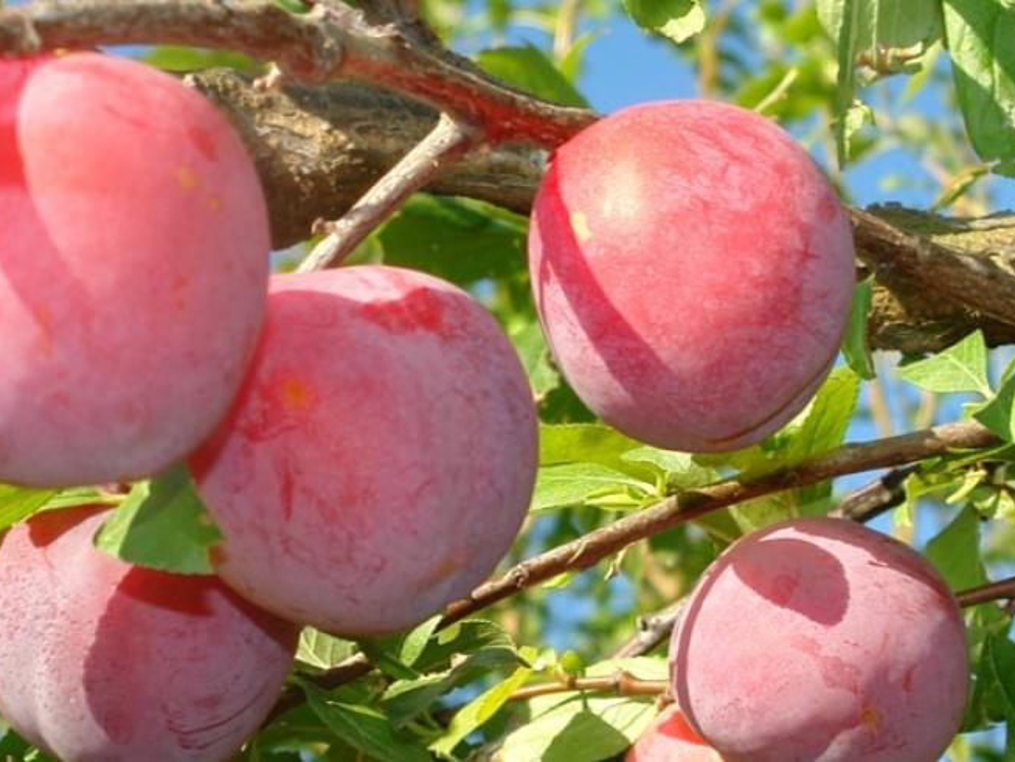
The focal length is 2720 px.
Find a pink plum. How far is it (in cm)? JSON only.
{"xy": [61, 267], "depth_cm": 30.6}
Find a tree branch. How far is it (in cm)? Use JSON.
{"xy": [744, 491], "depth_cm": 43.5}
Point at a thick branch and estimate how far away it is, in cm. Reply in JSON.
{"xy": [385, 126], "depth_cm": 43.4}
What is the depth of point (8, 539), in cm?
37.8
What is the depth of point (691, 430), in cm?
36.3
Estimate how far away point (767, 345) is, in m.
0.35
